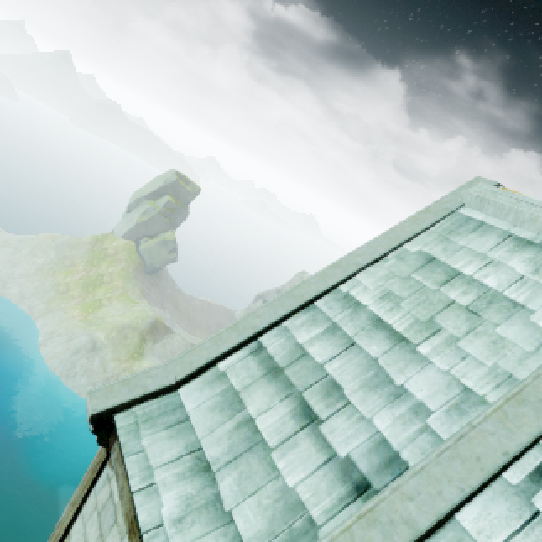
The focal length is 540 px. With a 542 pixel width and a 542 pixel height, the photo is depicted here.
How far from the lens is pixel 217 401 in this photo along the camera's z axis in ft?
25.5

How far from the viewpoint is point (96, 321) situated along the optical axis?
253ft

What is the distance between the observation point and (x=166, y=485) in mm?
6784

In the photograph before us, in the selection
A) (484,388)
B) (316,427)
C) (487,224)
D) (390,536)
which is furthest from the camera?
(487,224)

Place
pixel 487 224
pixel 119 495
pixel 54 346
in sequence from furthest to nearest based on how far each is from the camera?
1. pixel 54 346
2. pixel 487 224
3. pixel 119 495

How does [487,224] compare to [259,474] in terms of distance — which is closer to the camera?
[259,474]

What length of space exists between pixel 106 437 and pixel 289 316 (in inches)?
122

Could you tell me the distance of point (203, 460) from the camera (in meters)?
7.04

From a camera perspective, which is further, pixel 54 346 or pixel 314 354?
pixel 54 346

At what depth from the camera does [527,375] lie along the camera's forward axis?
6.13m

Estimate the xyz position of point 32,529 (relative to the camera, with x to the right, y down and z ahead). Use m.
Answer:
(-22.24, 23.80, 56.87)

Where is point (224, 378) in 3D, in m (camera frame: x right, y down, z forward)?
(-0.64, 1.48, 8.11)

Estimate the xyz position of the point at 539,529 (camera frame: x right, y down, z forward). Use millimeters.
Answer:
(2358, 2207, 4913)

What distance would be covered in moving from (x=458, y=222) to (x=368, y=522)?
17.2ft

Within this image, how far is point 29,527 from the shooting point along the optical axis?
186 feet

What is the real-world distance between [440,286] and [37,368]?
70.5 metres

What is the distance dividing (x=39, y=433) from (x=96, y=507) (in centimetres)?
6146

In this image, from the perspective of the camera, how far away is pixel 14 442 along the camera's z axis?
204 feet

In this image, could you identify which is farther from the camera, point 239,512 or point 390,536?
point 239,512

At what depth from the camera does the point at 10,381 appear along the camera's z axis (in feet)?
227

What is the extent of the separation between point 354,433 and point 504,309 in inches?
100

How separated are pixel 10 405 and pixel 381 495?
68.5 meters

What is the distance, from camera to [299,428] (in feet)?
22.4
